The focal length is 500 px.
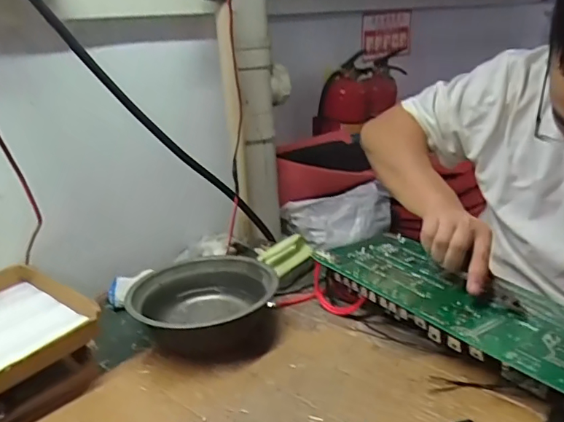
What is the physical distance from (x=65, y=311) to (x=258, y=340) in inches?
9.31

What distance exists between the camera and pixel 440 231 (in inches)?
23.98

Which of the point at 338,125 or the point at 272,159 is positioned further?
the point at 338,125

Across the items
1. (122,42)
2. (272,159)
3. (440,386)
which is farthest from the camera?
(272,159)

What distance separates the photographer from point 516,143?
0.718m

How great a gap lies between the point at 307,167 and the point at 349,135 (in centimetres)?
28.5

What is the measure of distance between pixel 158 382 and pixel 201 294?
0.518 ft

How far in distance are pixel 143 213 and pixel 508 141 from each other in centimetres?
56.1

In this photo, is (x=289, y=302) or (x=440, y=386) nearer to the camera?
(x=440, y=386)

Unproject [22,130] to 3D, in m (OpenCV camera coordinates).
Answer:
(-0.347, -0.107, 0.667)

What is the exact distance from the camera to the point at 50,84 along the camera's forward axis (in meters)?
0.647

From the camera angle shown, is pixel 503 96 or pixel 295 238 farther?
pixel 295 238

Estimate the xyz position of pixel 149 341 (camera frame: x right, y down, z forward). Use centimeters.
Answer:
(-17.3, 17.0, 64.4)

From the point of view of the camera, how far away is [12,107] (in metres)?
0.652

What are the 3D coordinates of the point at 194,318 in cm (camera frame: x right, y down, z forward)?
(-11.7, 14.4, 66.8)

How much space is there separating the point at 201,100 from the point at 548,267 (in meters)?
0.594

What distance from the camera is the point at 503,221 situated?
76.3cm

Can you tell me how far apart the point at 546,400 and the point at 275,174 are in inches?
30.82

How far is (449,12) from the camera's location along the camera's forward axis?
1.885 metres

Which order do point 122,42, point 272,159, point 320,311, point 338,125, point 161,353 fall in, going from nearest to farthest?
1. point 161,353
2. point 320,311
3. point 122,42
4. point 272,159
5. point 338,125

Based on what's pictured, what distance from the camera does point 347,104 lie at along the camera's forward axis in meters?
1.376

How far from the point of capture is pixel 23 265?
683 mm

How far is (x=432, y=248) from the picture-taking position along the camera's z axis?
0.621 meters
